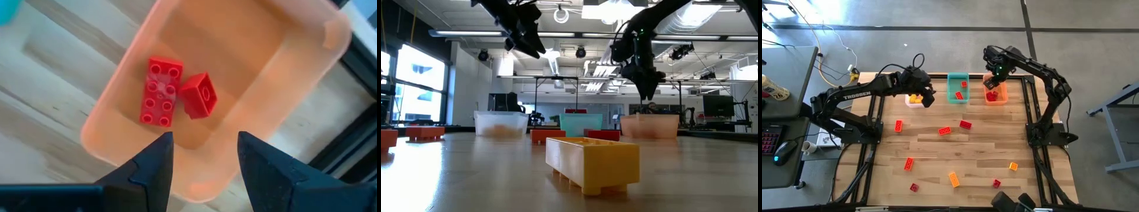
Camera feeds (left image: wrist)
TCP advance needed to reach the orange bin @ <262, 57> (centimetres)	12.2
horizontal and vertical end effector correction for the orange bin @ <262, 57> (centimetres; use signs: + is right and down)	[6.4, -2.4]
